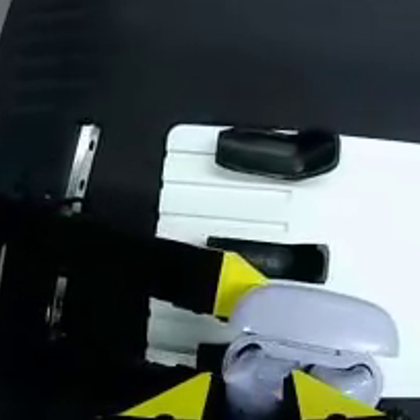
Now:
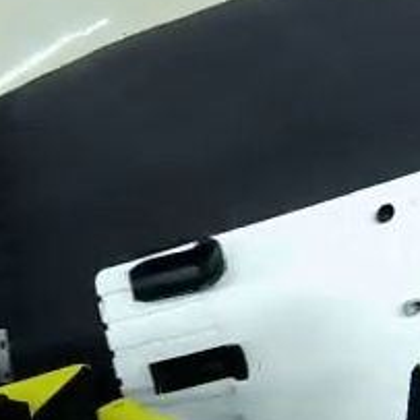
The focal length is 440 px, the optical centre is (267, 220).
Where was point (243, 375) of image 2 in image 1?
[313, 278]
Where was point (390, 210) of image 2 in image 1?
out of view
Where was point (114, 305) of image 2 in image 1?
[180, 165]
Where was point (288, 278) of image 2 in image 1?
[374, 202]
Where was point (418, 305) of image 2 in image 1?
out of view
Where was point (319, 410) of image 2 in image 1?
hidden
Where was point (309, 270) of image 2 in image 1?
[396, 202]
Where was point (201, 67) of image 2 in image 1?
out of view
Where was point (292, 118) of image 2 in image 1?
out of view
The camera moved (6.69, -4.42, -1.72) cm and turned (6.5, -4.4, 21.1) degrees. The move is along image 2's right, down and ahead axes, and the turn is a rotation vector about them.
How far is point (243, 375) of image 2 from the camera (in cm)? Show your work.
Same point in image 1: (313, 278)
Lens distortion: too large to triangulate
Estimated depth ≈ 23.7 cm
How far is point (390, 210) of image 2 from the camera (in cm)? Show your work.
Same point in image 1: out of view, so can't triangulate
Estimated depth ≈ 26.1 cm
